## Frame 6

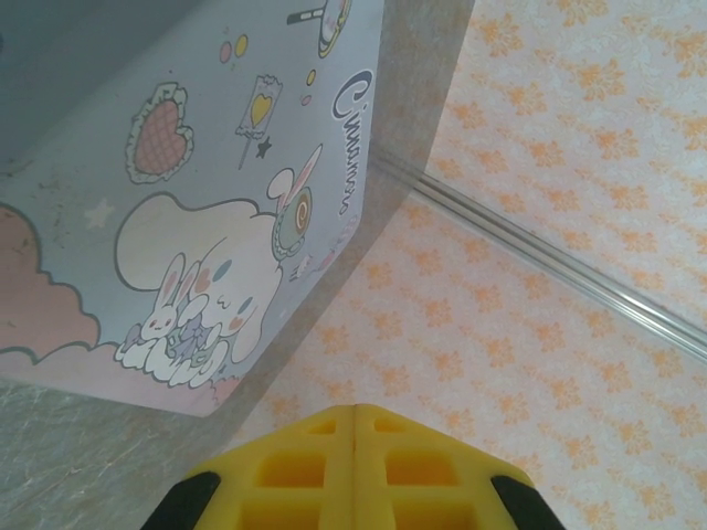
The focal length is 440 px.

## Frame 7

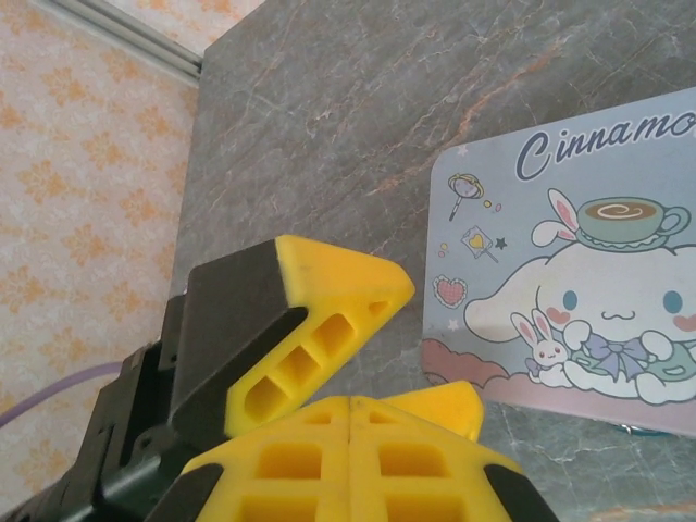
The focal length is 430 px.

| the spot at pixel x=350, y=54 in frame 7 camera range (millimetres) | 423 |
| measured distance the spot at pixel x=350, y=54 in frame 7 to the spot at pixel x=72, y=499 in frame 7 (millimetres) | 420 |
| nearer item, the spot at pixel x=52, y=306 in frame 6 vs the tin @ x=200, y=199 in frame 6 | spot at pixel x=52, y=306 in frame 6 |
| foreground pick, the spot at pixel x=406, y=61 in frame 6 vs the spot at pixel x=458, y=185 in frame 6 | spot at pixel x=406, y=61 in frame 6 |
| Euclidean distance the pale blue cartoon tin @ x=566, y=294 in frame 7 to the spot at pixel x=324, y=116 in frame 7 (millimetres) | 320 |
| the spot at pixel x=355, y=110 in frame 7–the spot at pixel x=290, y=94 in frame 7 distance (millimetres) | 116 |
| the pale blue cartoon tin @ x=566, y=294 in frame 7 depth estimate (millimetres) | 179 |
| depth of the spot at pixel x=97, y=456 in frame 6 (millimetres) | 295 |
